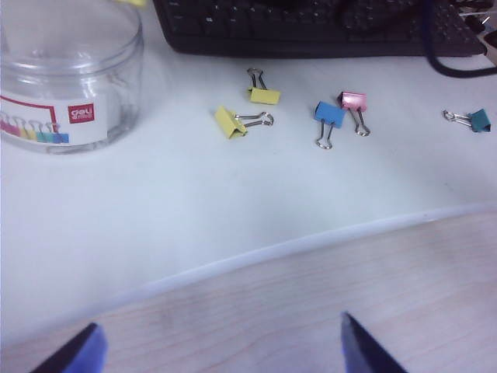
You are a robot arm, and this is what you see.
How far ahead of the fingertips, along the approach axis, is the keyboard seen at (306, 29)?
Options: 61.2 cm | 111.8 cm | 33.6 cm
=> 33.6 cm
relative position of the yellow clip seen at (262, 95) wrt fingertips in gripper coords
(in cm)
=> right: 1.4 cm, up: 0.2 cm, forward: 24.0 cm
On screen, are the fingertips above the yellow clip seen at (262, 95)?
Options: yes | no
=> no
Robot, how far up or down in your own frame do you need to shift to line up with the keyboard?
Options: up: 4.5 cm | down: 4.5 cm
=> up: 4.5 cm
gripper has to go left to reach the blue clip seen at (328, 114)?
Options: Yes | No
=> No
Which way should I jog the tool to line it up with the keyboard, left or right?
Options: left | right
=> right
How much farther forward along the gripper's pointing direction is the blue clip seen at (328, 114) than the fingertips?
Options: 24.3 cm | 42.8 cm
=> 24.3 cm
